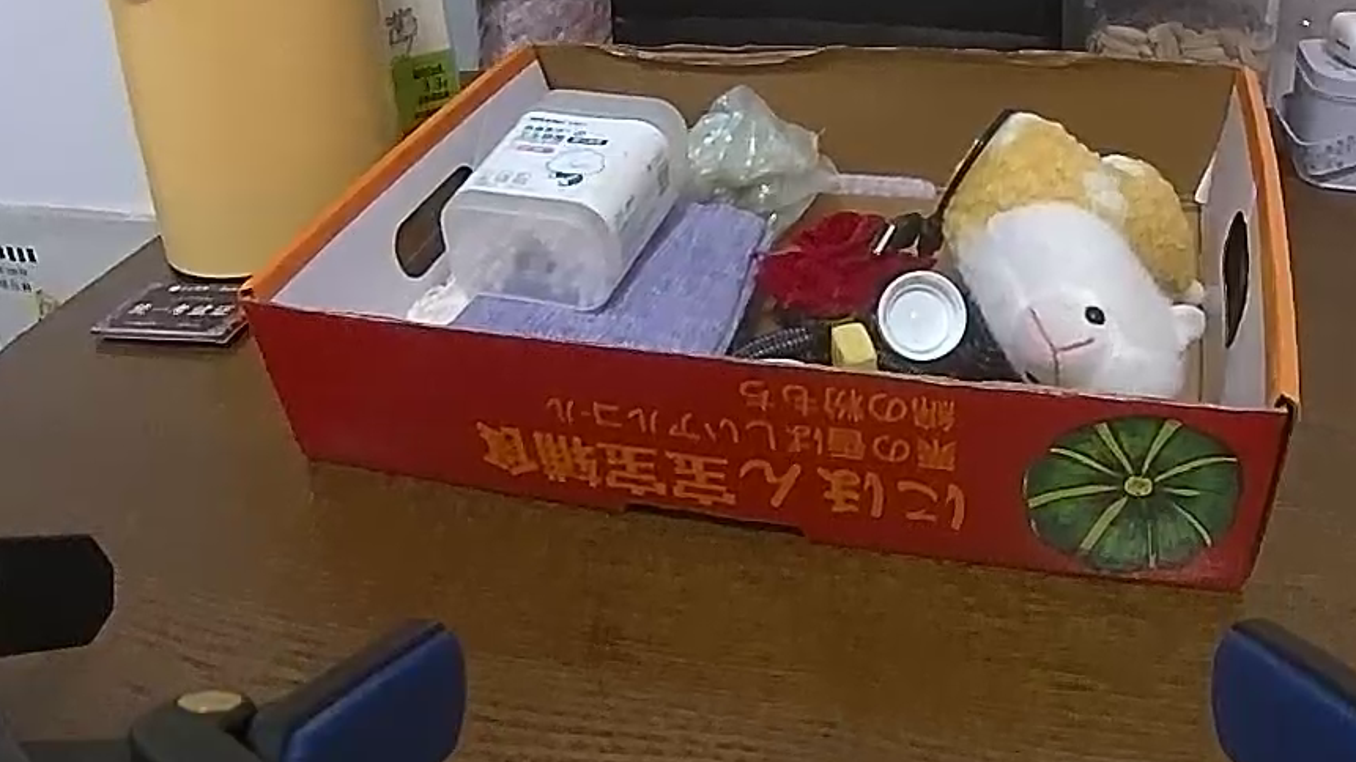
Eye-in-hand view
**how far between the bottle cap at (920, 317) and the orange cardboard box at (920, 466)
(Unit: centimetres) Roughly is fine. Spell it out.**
nine centimetres

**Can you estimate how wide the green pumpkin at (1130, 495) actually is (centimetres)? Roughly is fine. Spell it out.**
six centimetres

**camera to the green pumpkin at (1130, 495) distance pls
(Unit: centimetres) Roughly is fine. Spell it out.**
thirty-one centimetres

